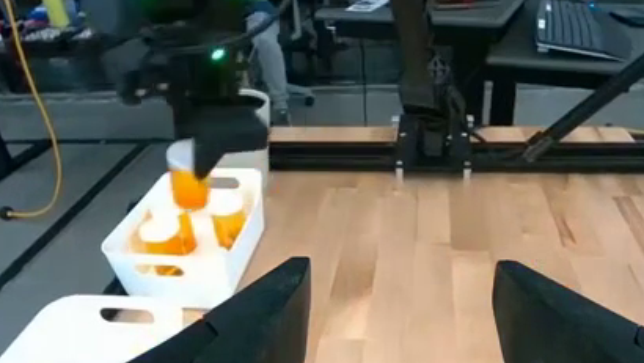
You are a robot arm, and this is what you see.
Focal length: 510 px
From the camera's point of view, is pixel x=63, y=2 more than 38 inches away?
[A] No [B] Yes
B
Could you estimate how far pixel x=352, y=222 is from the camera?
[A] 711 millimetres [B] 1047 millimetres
A
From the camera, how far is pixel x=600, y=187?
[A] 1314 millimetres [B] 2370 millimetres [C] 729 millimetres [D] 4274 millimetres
C
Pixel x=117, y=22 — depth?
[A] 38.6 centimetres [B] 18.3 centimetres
A
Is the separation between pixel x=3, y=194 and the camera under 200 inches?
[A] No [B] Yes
B
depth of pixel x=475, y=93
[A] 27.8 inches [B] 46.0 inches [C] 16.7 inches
B
